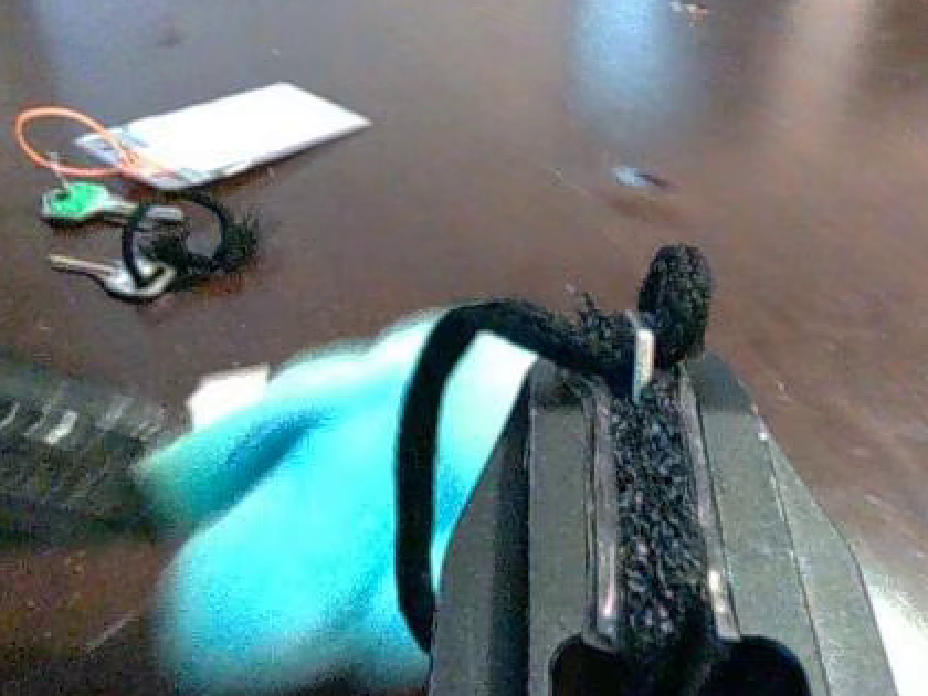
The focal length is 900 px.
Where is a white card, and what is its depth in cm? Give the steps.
Position in the image: (202, 144)
Opposite edges: (148, 157), (341, 107)
Size in pixels = √((341 - 148)² + (157 - 107)²) = 199 px
True size ≈ 8.9 cm
Distance = focal length × true size / size in pixels = 900 × 8.9 / 199 = 40.3 cm
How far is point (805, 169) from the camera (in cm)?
39.1
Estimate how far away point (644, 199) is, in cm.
36.1
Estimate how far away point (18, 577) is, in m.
0.206
